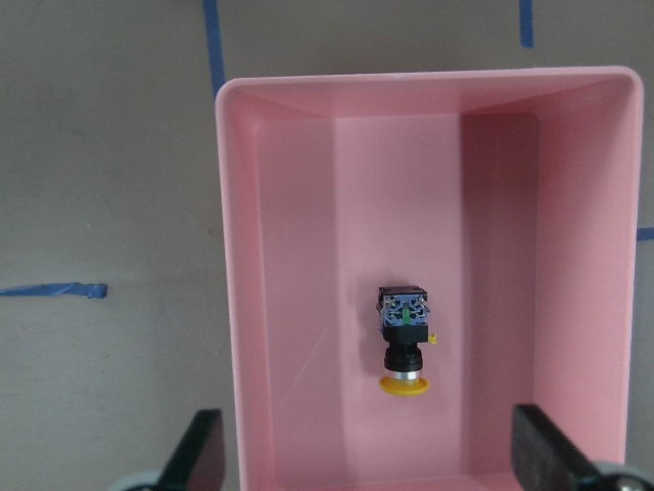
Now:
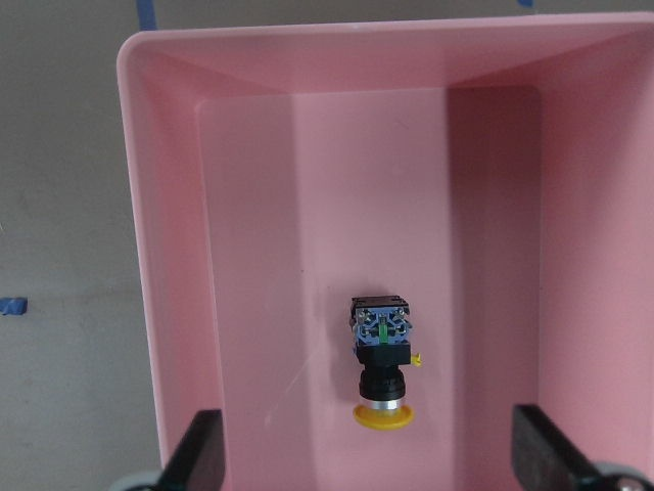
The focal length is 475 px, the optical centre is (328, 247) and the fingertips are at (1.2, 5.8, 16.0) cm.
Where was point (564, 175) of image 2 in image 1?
[557, 188]
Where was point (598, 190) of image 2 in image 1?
[584, 202]
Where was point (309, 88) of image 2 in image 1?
[348, 114]
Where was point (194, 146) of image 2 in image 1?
[252, 160]
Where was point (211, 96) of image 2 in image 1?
[267, 119]
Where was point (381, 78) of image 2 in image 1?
[408, 107]
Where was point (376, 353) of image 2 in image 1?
[399, 332]
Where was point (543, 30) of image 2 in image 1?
[540, 78]
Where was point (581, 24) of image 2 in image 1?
[571, 75]
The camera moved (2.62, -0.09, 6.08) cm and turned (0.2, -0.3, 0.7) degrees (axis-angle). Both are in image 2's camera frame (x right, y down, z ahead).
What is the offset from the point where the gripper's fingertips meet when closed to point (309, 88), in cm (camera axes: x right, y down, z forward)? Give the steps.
In image 1: (348, 114)
Lens distortion: small
With the camera's turn undone = (348, 114) rotated by (-0.2, 0.3, -0.7) degrees = (349, 116)
Parallax in x = 349 - 309 = 40 px
Pixels from centre = 349 - 328 = 21 px
Depth = (focal length × move right - pixels from centre × move ahead) / parallax = (475 × 2.62 - 21 × 6.08) / 40 = (1244.5 - 127.68) / 40 = 1116.82 / 40 = 27.9 cm
Right of the camera = (x - centre x) × depth / focal length = (309 - 328) × 27.9 / 475 = -1.1 cm
Down from the camera = (y - centre y) × depth / focal length = (88 - 247) × 27.9 / 475 = -9.3 cm
From the fingertips = (right, down, depth) - fingertips = (-1.1, -9.3, 27.9) - (1.2, 5.8, 16.0) = (-2.3, -15.1, 11.9) cm
Would closing now pinch that exact spot? no
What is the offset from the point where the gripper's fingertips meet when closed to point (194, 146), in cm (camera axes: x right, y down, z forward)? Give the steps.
In image 1: (252, 160)
Lens distortion: small
With the camera's turn undone = (252, 160) rotated by (-0.2, 0.3, -0.7) degrees = (254, 163)
Parallax in x = 254 - 194 = 60 px
Pixels from centre = 254 - 328 = -74 px
Depth = (focal length × move right - pixels from centre × move ahead) / parallax = (475 × 2.62 - (-74) × 6.08) / 60 = (1244.5 - (-449.92)) / 60 = 1694.42 / 60 = 28.2 cm
Right of the camera = (x - centre x) × depth / focal length = (194 - 328) × 28.2 / 475 = -8.0 cm
Down from the camera = (y - centre y) × depth / focal length = (146 - 247) × 28.2 / 475 = -6.0 cm
From the fingertips = (right, down, depth) - fingertips = (-8.0, -6.0, 28.2) - (1.2, 5.8, 16.0) = (-9.2, -11.8, 12.2) cm
Would closing now pinch that exact spot? no
